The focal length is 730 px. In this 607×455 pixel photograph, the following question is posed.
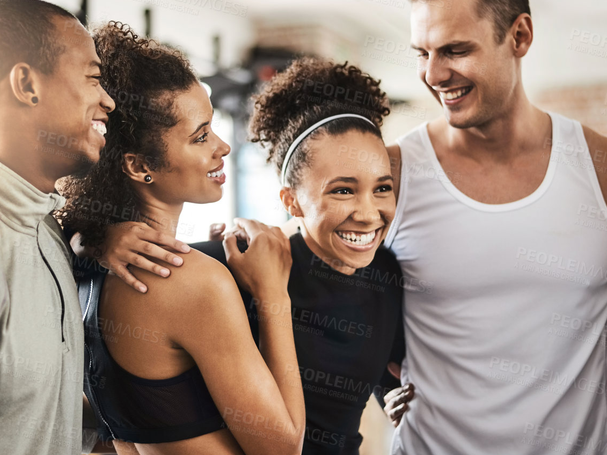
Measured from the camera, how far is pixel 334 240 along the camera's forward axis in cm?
164

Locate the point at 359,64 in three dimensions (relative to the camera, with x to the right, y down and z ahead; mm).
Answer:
(598, -1730, 7661)

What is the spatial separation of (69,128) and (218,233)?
68cm

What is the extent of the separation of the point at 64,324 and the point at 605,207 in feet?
4.02

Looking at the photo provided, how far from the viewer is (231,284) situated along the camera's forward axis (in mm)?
1343

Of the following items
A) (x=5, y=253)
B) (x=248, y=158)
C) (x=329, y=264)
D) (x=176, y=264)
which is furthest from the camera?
(x=248, y=158)

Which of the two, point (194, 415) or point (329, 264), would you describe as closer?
point (194, 415)

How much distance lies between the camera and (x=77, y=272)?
4.76ft

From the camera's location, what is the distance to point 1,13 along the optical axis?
1170 mm

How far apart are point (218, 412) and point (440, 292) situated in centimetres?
64

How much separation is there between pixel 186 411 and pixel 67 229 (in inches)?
17.9

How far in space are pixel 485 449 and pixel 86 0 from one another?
3308 millimetres

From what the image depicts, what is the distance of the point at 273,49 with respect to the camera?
694 cm

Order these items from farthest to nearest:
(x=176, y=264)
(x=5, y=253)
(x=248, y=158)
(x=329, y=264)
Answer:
(x=248, y=158), (x=329, y=264), (x=176, y=264), (x=5, y=253)

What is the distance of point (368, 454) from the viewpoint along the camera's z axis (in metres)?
4.37

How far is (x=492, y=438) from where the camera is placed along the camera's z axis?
5.46ft

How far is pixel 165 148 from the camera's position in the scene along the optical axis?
4.67ft

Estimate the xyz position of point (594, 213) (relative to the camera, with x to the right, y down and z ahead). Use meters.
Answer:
(0.69, -0.03, 1.70)

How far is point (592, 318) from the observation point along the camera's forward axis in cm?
168

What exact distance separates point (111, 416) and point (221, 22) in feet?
18.2

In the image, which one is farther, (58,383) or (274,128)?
(274,128)

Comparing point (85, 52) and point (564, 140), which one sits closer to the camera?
point (85, 52)

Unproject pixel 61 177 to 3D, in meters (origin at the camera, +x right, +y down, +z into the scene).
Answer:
(-0.44, -0.09, 1.34)
